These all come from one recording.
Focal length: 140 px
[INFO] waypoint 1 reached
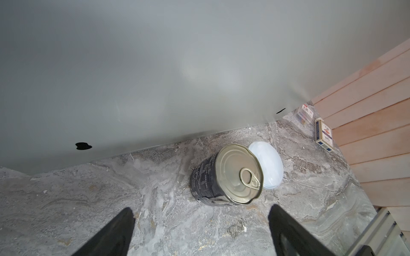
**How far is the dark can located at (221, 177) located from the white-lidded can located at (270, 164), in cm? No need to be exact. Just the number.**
11

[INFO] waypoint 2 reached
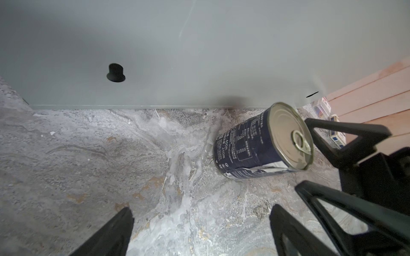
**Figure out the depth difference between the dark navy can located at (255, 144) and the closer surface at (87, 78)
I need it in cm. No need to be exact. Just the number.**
4

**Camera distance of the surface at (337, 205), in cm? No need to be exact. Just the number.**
11

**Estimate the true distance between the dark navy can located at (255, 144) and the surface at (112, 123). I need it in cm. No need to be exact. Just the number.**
17

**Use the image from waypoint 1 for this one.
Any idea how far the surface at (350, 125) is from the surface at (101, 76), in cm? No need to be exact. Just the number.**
76

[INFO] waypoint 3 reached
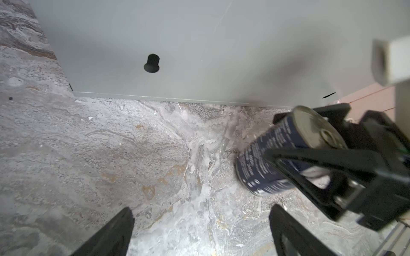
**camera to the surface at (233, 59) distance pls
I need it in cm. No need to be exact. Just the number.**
16

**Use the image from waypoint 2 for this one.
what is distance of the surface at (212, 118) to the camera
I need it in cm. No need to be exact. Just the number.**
25

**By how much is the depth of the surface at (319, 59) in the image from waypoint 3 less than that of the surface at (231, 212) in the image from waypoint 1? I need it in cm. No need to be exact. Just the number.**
9

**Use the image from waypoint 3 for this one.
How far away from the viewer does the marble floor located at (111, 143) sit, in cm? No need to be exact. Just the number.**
16

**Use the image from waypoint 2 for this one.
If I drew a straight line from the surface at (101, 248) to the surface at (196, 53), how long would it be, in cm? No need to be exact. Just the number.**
14

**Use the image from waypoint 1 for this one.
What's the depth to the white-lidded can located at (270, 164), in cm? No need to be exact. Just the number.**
24

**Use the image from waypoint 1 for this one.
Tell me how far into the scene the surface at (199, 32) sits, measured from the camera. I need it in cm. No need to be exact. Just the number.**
9

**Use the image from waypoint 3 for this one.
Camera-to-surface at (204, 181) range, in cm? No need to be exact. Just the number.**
20

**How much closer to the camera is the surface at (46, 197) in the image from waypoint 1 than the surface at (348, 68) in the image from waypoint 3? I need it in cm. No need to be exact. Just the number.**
4

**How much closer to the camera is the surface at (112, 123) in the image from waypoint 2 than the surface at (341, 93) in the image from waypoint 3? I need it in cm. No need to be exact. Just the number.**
15

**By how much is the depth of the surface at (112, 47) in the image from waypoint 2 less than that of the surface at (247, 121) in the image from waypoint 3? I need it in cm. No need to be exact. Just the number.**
17

